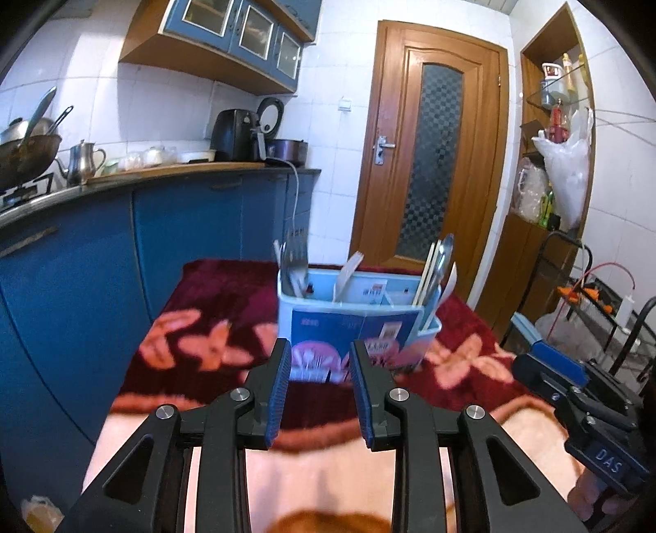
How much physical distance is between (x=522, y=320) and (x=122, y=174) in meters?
1.132

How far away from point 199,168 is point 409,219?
1231 millimetres

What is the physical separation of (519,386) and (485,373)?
0.217ft

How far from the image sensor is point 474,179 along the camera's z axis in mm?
1232

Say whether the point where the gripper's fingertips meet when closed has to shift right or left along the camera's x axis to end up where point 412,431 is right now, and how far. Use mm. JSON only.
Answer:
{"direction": "right", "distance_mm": 25}

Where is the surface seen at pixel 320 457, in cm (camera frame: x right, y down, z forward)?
(-0.2, 15.9, 18.6)

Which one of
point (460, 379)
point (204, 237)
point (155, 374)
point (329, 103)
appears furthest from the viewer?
point (329, 103)

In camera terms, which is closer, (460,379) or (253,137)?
(460,379)

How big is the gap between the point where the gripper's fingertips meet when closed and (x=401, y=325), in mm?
133

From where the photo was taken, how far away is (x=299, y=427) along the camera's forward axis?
0.701ft

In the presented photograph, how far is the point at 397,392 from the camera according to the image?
7.8 centimetres

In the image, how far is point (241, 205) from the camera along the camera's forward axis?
2.963 ft

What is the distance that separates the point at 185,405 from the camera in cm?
21.0

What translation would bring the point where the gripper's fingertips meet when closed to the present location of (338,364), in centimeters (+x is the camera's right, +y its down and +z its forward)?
(1.7, 5.5, 12.8)

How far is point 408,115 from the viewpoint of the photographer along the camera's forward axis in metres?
1.200

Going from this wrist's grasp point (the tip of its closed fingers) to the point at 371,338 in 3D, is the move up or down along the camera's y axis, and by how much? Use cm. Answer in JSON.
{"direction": "down", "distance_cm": 2.3}

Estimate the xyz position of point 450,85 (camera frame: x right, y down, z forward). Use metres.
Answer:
(0.768, -1.167, 1.036)

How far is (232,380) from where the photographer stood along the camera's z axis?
0.253 meters

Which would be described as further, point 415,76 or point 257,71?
point 415,76

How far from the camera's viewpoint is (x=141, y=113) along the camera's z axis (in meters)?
0.715

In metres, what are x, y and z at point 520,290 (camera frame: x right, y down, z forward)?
(0.898, 0.046, 0.890)

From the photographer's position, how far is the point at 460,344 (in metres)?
0.371

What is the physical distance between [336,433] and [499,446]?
0.644ft

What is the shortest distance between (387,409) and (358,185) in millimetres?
1572

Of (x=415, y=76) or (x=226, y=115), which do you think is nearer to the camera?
(x=226, y=115)

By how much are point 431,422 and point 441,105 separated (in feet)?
5.417

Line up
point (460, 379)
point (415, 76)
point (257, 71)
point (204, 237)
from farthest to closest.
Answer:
point (415, 76) > point (257, 71) > point (204, 237) > point (460, 379)
